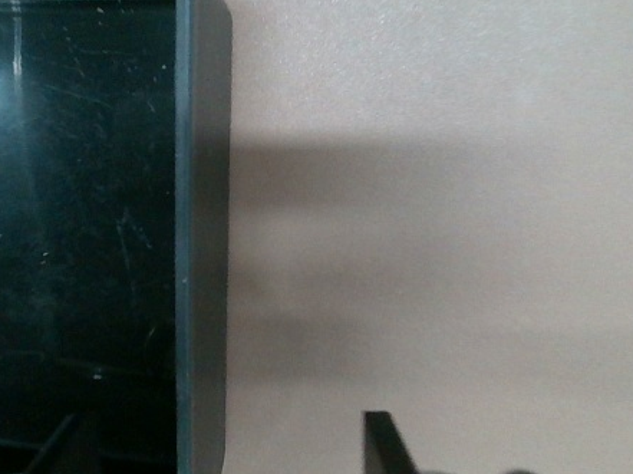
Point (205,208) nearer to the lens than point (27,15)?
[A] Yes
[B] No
[A] Yes
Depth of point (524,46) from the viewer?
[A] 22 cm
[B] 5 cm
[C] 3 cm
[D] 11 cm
[A] 22 cm
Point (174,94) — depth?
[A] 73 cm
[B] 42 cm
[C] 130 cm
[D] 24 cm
[D] 24 cm
